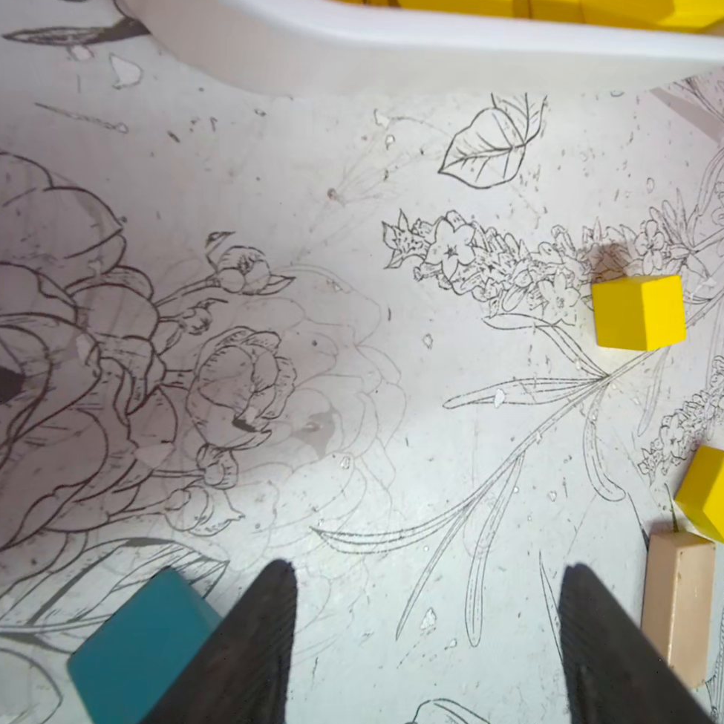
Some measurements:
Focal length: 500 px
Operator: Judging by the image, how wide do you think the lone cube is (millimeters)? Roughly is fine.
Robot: 35mm
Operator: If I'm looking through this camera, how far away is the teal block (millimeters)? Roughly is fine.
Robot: 122mm
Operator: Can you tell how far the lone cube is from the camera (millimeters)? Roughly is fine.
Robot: 192mm
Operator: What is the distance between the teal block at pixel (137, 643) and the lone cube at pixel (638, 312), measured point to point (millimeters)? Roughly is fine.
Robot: 183mm
